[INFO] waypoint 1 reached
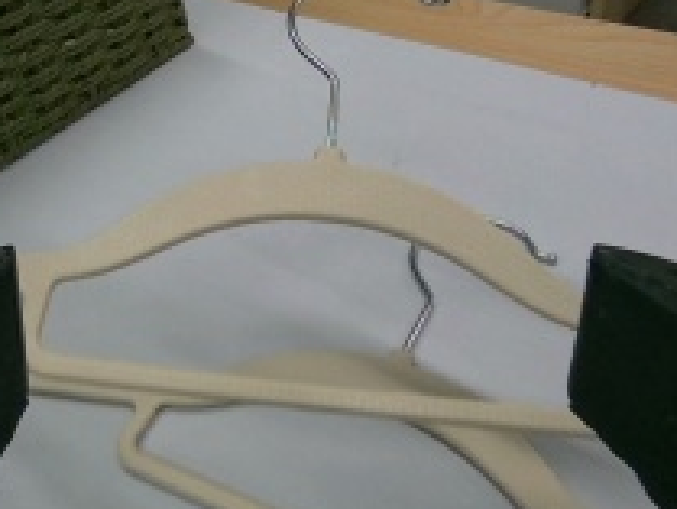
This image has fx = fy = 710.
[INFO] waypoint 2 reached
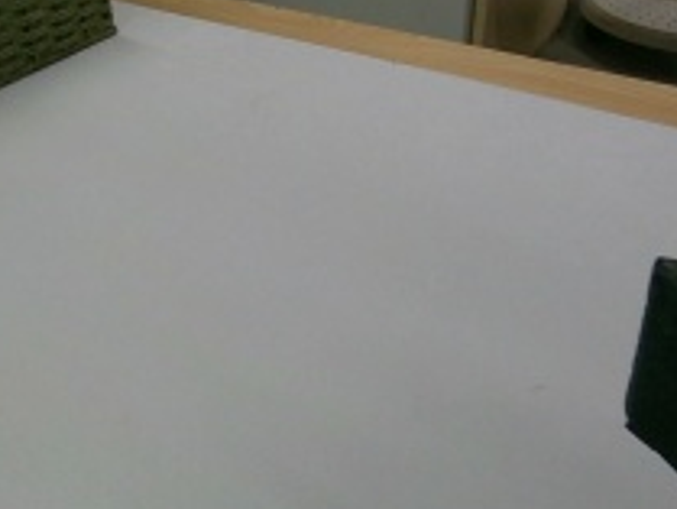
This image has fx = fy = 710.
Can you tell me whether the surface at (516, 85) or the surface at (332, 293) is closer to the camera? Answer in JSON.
{"answer": "surface at (332, 293)"}
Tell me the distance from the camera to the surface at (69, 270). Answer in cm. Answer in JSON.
{"answer_cm": 32.4}
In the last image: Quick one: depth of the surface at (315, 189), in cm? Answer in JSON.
{"answer_cm": 37.5}
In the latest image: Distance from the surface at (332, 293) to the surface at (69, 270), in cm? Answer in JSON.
{"answer_cm": 12.6}
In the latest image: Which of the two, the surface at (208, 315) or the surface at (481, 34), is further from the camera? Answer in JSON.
{"answer": "surface at (481, 34)"}
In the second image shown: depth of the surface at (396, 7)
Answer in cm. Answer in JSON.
{"answer_cm": 161.3}
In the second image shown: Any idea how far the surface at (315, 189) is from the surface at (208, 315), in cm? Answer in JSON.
{"answer_cm": 10.6}
